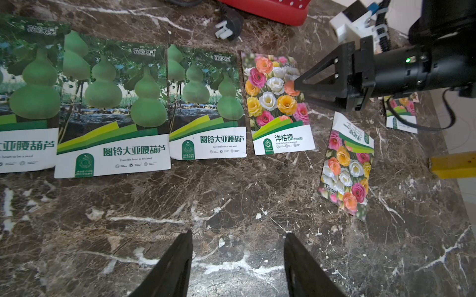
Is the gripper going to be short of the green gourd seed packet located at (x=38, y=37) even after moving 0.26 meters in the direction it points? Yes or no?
no
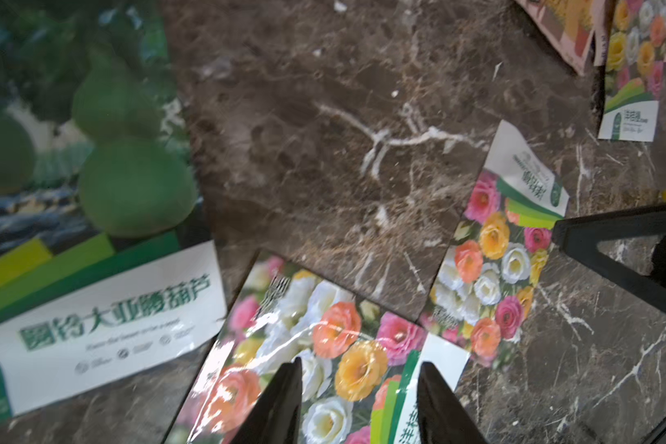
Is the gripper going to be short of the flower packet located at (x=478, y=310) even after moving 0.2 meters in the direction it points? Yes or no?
no
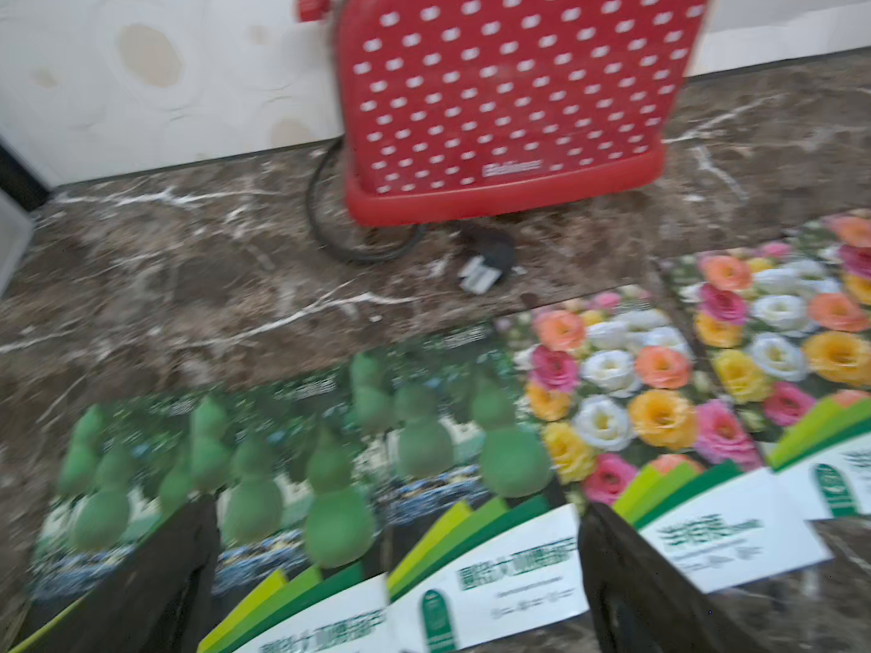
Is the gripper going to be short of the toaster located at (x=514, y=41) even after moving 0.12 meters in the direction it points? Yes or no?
yes
